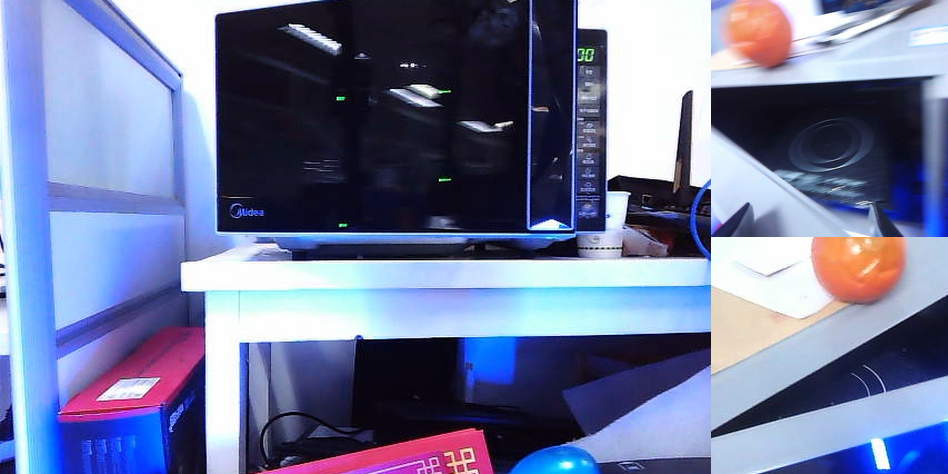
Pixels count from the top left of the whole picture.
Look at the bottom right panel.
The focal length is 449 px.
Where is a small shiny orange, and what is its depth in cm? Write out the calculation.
Pixel: (860, 253)
Edges: (811, 252), (905, 252)
Size in pixels = 905 - 811 = 94 px
Real size: about 7.4 cm
Depth = focal length * real size / size in pixels = 449 * 7.4 / 94 = 35.3 cm
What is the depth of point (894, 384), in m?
0.59
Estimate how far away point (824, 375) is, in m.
0.33
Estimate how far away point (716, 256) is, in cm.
45.0
